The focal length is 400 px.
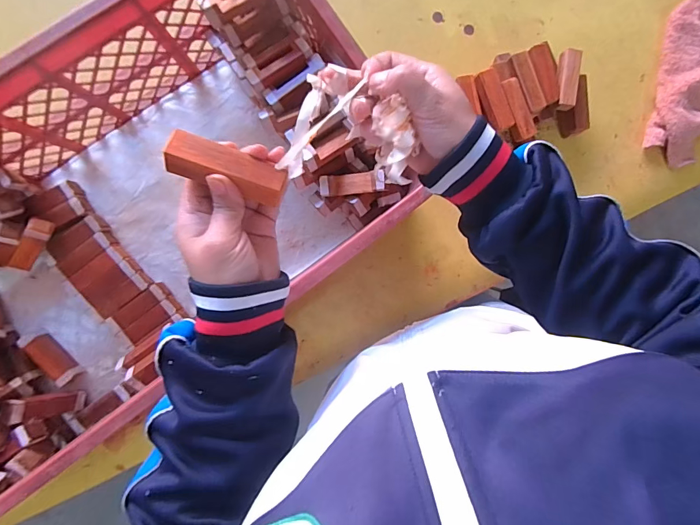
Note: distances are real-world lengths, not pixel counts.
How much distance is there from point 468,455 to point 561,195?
0.182 meters

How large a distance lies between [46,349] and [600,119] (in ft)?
2.704

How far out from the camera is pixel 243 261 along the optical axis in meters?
0.279

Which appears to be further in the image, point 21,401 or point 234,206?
point 21,401

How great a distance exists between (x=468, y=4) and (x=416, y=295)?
0.437m

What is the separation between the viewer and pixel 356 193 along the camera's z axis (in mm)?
467

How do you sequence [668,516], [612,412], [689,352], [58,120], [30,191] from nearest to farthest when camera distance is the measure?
[668,516], [612,412], [689,352], [58,120], [30,191]

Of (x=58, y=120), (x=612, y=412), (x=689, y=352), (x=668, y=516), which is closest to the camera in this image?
(x=668, y=516)

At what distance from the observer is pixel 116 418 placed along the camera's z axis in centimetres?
40.2

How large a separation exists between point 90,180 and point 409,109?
463 millimetres

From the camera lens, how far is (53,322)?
555mm

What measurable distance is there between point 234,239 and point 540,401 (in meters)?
0.213

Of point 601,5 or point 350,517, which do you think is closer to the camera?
point 350,517

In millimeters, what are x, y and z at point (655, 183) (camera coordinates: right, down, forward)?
(481, -125, 578)

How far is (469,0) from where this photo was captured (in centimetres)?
55.8

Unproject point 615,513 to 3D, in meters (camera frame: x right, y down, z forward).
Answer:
(0.106, 0.099, 0.153)

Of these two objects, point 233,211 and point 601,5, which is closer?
point 233,211

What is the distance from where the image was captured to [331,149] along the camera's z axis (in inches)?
17.62

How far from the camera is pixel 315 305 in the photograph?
1.904 feet

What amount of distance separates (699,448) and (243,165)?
0.287m

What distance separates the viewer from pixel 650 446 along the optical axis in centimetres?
16.1

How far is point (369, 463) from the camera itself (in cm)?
21.1

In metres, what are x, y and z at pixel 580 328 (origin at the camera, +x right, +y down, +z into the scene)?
(0.177, 0.050, 0.292)
